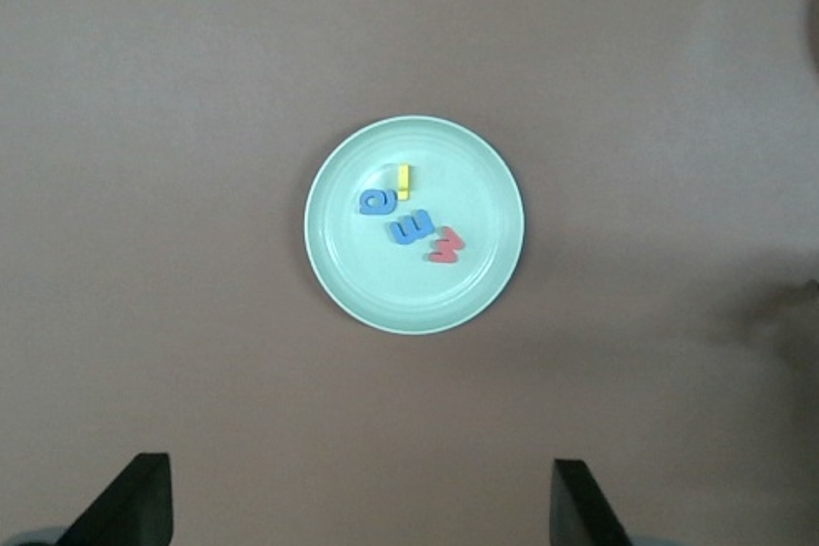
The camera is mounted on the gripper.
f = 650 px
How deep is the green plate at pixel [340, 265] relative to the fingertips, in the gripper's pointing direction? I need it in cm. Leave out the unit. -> 44.4
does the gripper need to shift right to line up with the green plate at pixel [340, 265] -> No.
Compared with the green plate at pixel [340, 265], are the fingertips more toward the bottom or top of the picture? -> Bottom.
